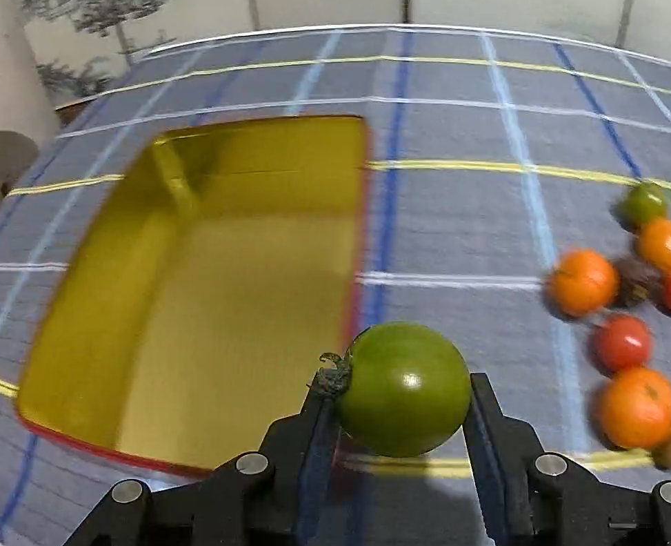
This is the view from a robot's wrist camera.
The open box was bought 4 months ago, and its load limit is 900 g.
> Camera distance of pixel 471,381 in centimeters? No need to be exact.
From the viewpoint of this photo, pixel 471,381 is 11cm away.
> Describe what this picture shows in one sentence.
A black two-fingered gripper holds a round green fruit near an empty gold-lined box on a checked cloth, with more round fruits on the right.
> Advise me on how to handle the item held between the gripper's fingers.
Grip it gently and evenly so it doesn't get bruised or squashed.
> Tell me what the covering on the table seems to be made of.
It seems to be made of woven fabric.
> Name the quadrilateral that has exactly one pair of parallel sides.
It is called a trapezoid, or a trapezium in British English.
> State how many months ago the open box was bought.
4 months ago
